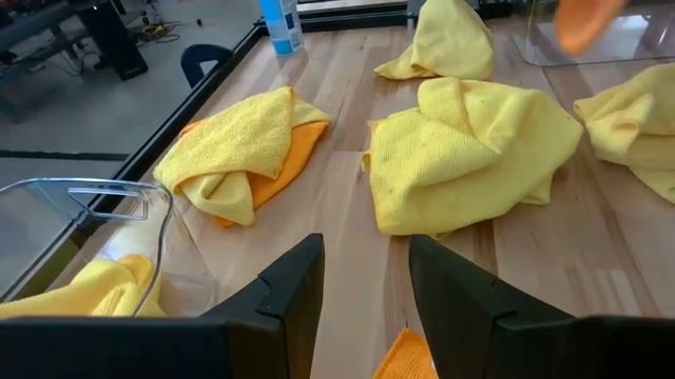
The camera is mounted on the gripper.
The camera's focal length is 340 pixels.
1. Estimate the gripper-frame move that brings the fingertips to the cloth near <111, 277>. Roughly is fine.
Move the gripper 20 centimetres to the left, 10 centimetres down and 14 centimetres forward.
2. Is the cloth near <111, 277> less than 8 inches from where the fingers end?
No
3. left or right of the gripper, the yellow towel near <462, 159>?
Right, I think.
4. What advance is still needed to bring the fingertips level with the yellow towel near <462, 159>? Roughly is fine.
16 centimetres ahead.
